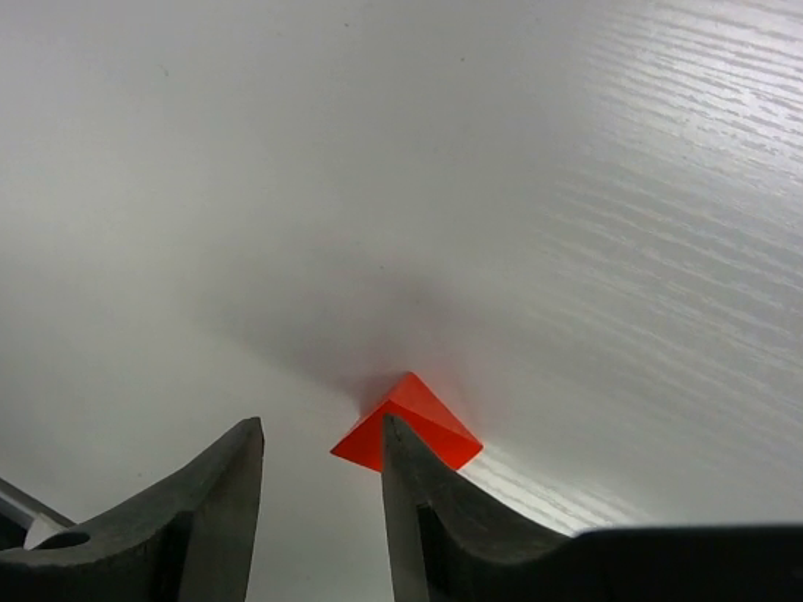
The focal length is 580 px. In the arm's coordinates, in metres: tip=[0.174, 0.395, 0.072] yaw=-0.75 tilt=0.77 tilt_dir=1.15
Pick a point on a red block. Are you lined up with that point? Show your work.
Red block: at (412, 402)
Where the gripper would land if lowered vertically: (368, 392)
Offset right in the image ≈ 0.018 m
Offset up in the image ≈ 0.002 m
Image right, in the arm's axes = (cos(yaw), sin(yaw)) = (cos(-0.75), sin(-0.75)) = (0.732, -0.682)
Image up, in the arm's axes = (-sin(yaw), cos(yaw)) = (0.682, 0.732)
Move = offset right * image right + offset up * image up = 0.018 * (0.732, -0.682) + 0.002 * (0.682, 0.732) = (0.015, -0.011) m
Goal = tip + move = (0.174, 0.395) + (0.015, -0.011) = (0.189, 0.384) m
Distance to move = sqrt(0.015^2 + (-0.011)^2) = 0.019 m
Lined up (within 0.02 m)? 0.019 < 0.02, so yes
